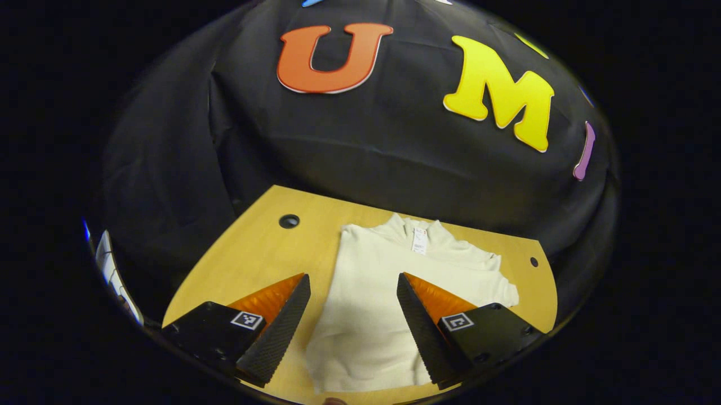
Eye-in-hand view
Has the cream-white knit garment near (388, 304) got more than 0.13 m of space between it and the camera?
yep

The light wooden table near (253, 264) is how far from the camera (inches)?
12.3 in

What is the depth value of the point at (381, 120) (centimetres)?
38.1 cm

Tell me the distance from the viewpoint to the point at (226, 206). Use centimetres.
63.9 cm

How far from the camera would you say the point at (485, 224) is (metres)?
0.498 m

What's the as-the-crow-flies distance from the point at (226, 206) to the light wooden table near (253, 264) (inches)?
20.2 in

